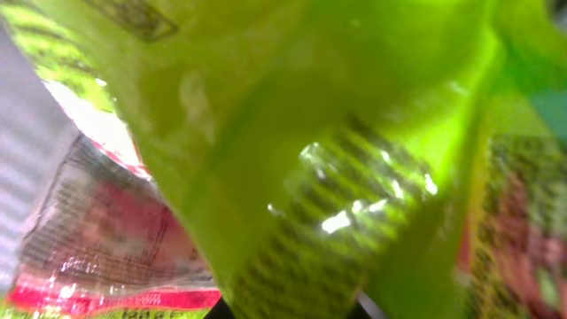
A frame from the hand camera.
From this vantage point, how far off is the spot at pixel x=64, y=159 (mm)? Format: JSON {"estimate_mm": 149}
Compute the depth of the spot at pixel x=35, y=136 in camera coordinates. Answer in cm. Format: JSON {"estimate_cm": 14.4}
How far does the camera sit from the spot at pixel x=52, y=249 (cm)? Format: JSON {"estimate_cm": 15.1}
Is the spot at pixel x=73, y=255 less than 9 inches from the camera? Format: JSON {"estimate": true}
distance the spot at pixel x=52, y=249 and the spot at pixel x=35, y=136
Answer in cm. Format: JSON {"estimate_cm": 6.0}
